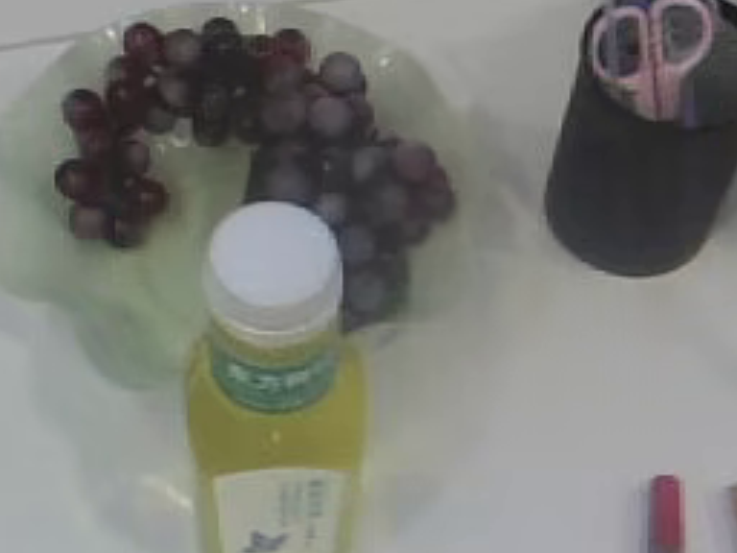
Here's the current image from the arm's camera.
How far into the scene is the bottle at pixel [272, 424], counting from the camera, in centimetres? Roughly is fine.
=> About 44 centimeters
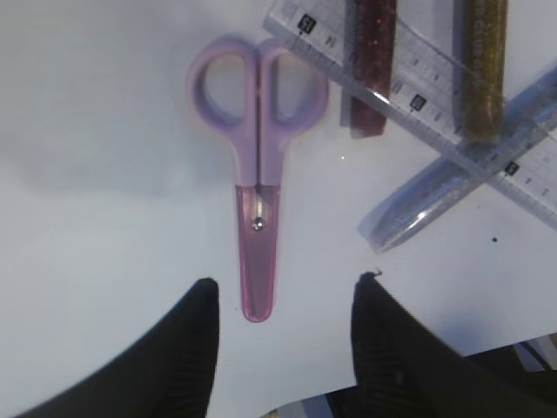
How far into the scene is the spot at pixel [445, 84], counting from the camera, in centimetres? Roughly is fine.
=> About 16 centimeters
